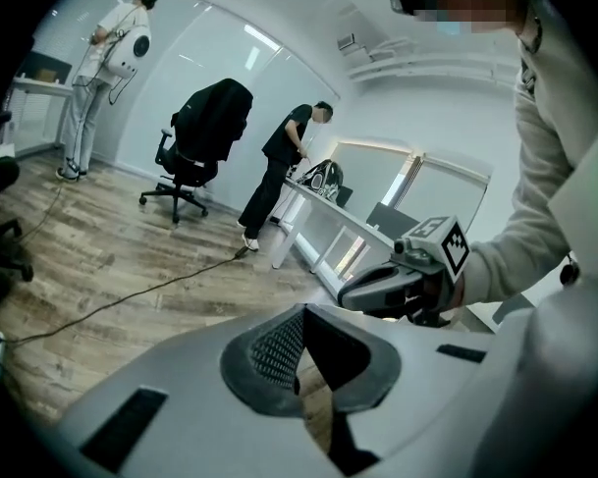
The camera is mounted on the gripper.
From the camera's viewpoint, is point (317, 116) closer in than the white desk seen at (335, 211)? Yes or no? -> no
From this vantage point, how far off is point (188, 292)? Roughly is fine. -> about 67cm
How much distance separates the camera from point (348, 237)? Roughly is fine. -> about 168cm
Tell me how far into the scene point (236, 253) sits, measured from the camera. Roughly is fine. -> about 115cm
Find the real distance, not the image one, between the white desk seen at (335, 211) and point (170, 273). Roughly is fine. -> about 104cm
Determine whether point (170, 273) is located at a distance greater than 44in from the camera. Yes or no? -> no
